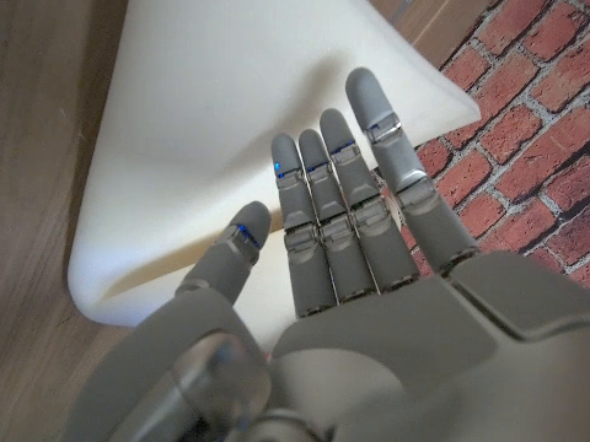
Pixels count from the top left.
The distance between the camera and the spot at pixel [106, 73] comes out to 17cm.
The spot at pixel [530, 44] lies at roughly 47cm from the camera.
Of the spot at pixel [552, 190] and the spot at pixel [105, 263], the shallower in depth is the spot at pixel [105, 263].
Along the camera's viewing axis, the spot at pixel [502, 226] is 49cm out.
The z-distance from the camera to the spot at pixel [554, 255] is 46cm.
